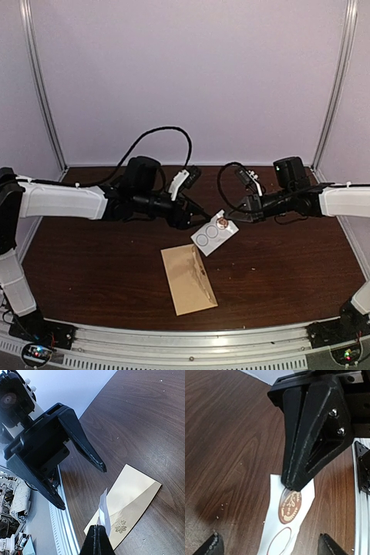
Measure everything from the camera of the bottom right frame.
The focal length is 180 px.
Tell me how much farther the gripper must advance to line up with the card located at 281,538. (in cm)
Looks like 2.5 cm.

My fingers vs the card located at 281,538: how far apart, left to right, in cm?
It comes to 0.8 cm right.

